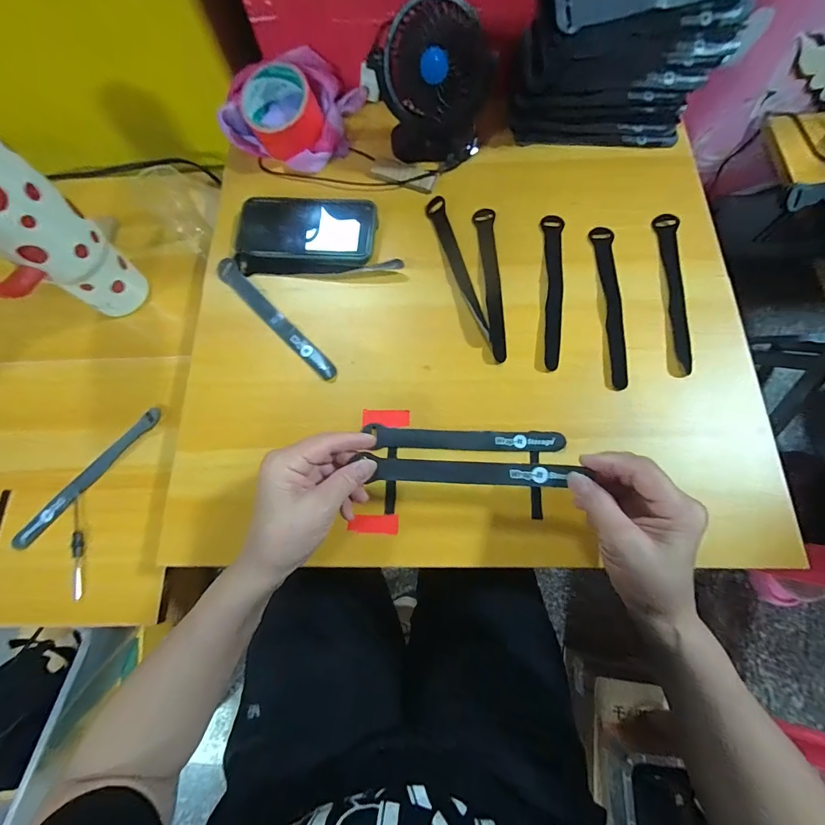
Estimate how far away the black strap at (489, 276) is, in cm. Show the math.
Opposite edges: (484, 208), (498, 364)
True size parallel to the image plane ≈ 17.4 cm
Apparent size = √((498 - 484)² + (364 - 208)²) = 157 px
Focal length ≈ 380 px
Distance from the camera = focal length × true size / apparent size = 380 × 17.4 / 157 = 42.1 cm
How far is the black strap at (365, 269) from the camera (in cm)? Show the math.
Opposite edges: (245, 275), (404, 264)
True size parallel to the image plane ≈ 18.3 cm
Apparent size = √((404 - 245)² + (275 - 264)²) = 159 px
Distance from the camera = focal length × true size / apparent size = 380 × 18.3 / 159 = 43.7 cm
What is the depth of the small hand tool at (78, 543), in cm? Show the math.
Opposite edges: (78, 497), (78, 601)
True size parallel to the image plane ≈ 11.1 cm
Apparent size = 601 - 497 = 104 px
Distance from the camera = focal length × true size / apparent size = 380 × 11.1 / 104 = 40.6 cm
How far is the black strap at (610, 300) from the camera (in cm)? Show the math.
Opposite edges: (600, 227), (623, 389)
True size parallel to the image plane ≈ 17.6 cm
Apparent size = √((623 - 600)² + (389 - 227)²) = 164 px
Distance from the camera = focal length × true size / apparent size = 380 × 17.6 / 164 = 40.8 cm
